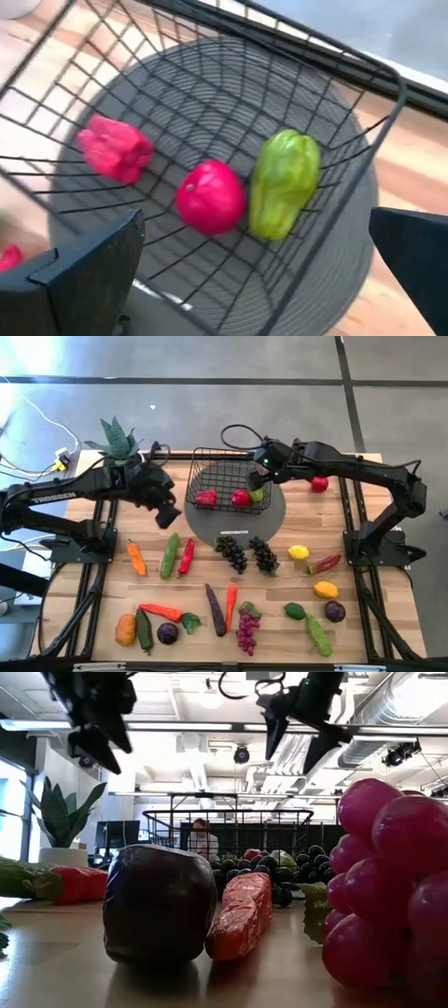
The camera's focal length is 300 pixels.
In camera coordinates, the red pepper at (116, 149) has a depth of 30.6cm.
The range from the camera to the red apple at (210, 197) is 27.4cm.
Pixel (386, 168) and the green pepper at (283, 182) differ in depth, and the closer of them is the green pepper at (283, 182).
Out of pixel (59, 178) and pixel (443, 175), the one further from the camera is pixel (59, 178).
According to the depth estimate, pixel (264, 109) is 35.4cm from the camera.
